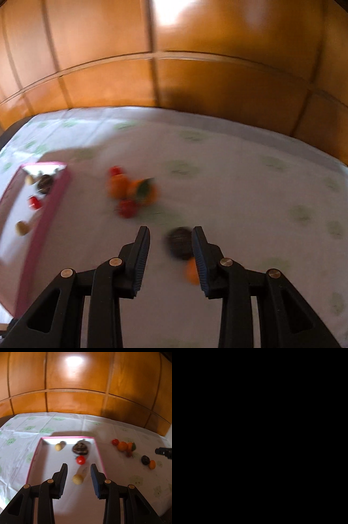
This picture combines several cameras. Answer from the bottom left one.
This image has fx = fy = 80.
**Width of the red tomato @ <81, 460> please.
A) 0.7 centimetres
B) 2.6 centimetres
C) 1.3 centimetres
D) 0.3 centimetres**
B

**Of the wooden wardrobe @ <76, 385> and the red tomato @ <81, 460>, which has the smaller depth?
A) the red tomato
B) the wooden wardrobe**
A

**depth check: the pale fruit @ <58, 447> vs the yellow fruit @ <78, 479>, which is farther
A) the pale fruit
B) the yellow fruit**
A

